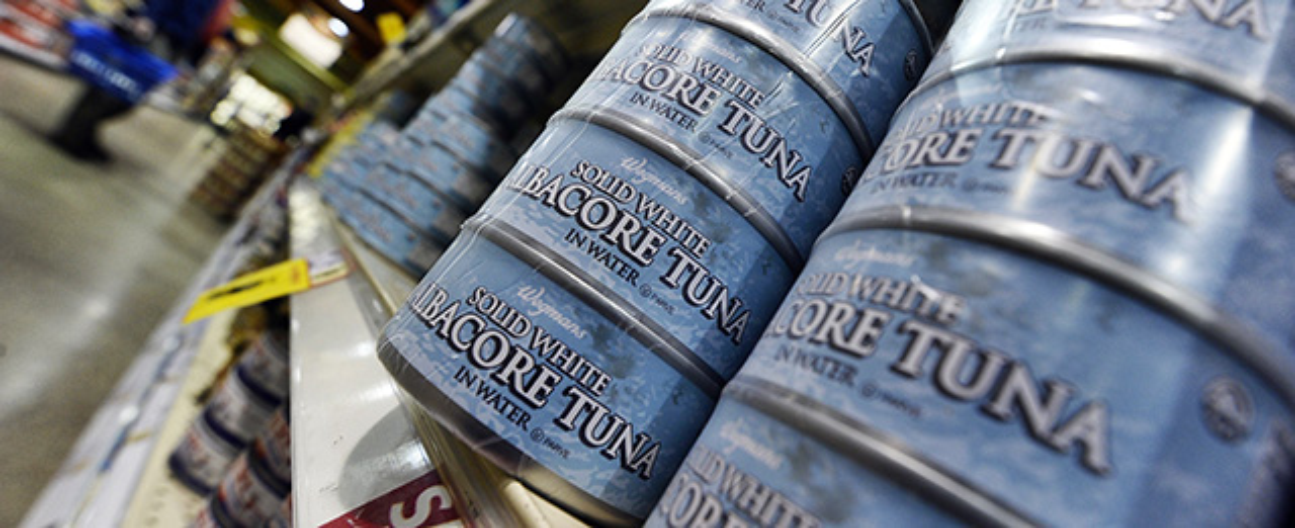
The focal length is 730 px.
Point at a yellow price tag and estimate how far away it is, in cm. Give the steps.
Location: (251, 288)
Opposite edges: (185, 316), (308, 270)
Apparent size = √((308 - 185)² + (316 - 270)²) = 131 px
True size ≈ 7.5 cm
Distance = focal length · true size / apparent size = 730 · 7.5 / 131 = 41.8 cm
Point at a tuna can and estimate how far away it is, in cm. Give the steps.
Location: (646, 241)
Opposite edges: (525, 156), (763, 326)
Apparent size = √((763 - 525)² + (326 - 156)²) = 292 px
True size ≈ 8.4 cm
Distance = focal length · true size / apparent size = 730 · 8.4 / 292 = 21.0 cm
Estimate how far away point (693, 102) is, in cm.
21.8
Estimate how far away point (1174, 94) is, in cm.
14.7
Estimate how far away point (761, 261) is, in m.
0.216
